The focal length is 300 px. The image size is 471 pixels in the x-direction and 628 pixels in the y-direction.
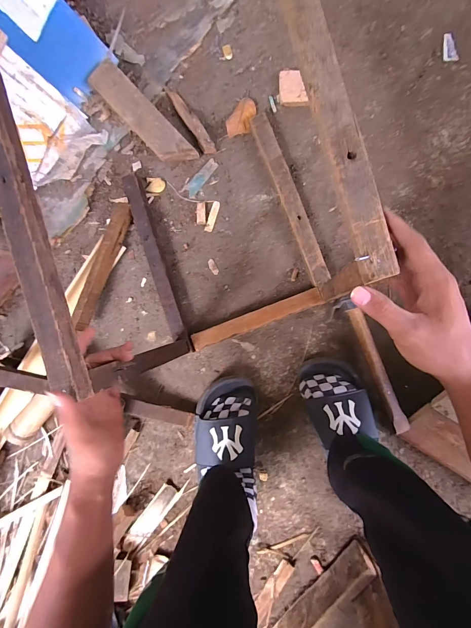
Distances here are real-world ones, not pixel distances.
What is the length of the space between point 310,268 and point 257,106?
0.324 metres

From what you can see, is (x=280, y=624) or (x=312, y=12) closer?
(x=312, y=12)

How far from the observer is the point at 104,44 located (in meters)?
0.568

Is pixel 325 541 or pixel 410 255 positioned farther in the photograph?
pixel 325 541

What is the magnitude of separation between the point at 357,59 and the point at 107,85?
459mm

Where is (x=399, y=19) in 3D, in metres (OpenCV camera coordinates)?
(0.298, -0.536, 0.554)

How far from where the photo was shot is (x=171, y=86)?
57.9 centimetres

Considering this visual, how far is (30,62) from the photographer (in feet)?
1.741

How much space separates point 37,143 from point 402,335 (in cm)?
68.6

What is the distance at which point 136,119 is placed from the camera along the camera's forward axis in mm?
549

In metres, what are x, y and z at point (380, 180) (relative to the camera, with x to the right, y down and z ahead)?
(0.266, -0.246, 0.560)

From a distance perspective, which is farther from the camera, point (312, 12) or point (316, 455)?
point (316, 455)

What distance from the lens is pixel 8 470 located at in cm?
60.5

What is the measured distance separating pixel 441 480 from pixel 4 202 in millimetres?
767

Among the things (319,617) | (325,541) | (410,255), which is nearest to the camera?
(410,255)

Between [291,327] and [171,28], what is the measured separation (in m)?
0.614

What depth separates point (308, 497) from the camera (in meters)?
0.565

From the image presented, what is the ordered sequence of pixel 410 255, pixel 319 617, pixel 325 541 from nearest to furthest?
pixel 410 255 < pixel 319 617 < pixel 325 541

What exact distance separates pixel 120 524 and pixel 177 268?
480 millimetres

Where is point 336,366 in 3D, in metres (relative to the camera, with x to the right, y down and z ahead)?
(0.177, 0.092, 0.537)

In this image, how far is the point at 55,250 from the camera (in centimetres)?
59.0

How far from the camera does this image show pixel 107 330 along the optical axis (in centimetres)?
59.1

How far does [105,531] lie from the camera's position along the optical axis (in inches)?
12.69
